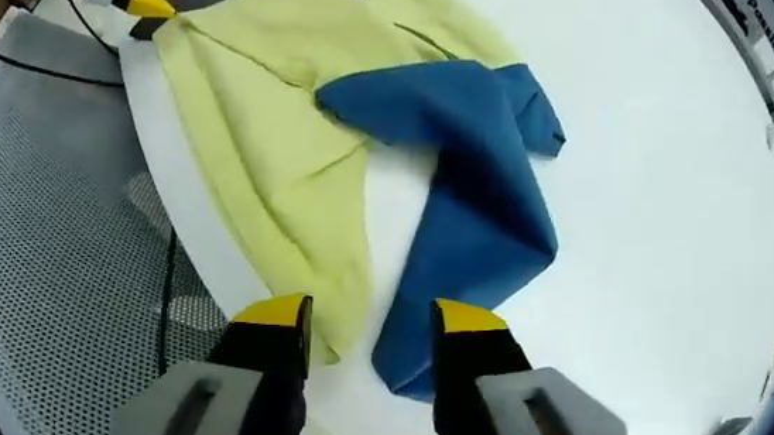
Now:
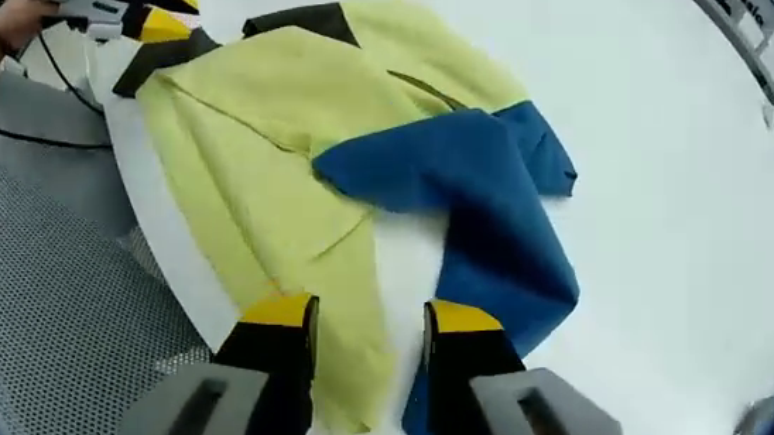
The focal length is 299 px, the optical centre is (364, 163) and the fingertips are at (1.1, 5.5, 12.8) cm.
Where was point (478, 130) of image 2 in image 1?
[472, 79]
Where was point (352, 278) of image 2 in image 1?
[340, 200]
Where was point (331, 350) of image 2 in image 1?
[313, 272]
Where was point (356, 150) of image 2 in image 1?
[356, 84]
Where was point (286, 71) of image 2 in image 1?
[297, 16]
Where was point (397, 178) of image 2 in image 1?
[393, 113]
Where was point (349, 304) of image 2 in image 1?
[333, 225]
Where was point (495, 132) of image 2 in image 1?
[488, 83]
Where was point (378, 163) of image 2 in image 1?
[376, 97]
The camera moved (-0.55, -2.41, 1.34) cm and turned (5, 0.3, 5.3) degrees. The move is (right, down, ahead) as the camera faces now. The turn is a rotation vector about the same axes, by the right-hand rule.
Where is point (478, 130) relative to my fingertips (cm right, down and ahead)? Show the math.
Same point in image 1: (472, 79)
Lens distortion: too large to triangulate
Depth ≈ 13.9 cm
Right of the camera ≈ 5.6 cm
Down from the camera ≈ -1.6 cm
From the fingertips = (right, down, depth) - fingertips = (5.6, -1.6, 13.9) - (1.1, 5.5, 12.8) = (4.5, -7.1, 1.1) cm
Would closing now pinch that exact spot? no
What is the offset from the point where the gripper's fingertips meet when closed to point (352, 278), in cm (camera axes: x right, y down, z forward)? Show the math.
Same point in image 1: (340, 200)
Lens distortion: too large to triangulate
Depth ≈ 15.0 cm
Right of the camera ≈ -0.7 cm
Down from the camera ≈ 6.1 cm
From the fingertips = (right, down, depth) - fingertips = (-0.7, 6.1, 15.0) - (1.1, 5.5, 12.8) = (-1.8, 0.6, 2.2) cm
Would closing now pinch that exact spot? no
